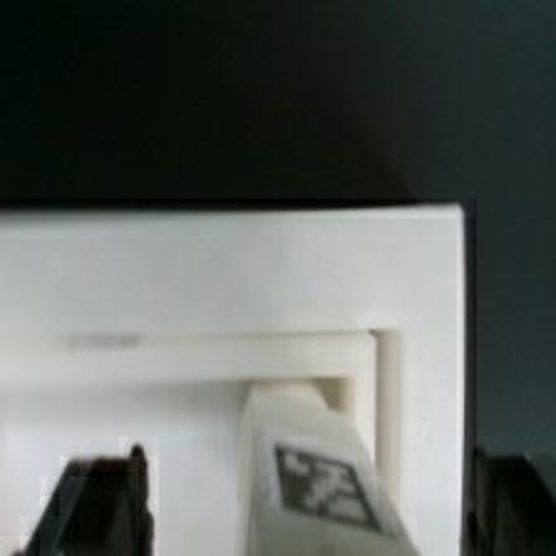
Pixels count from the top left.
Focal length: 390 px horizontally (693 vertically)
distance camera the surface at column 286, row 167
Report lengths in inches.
5.5 in
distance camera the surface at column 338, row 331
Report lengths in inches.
4.5 in
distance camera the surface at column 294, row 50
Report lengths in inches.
5.4 in
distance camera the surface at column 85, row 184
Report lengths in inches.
5.3 in
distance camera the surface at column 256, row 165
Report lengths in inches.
5.4 in
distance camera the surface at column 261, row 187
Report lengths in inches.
5.5 in
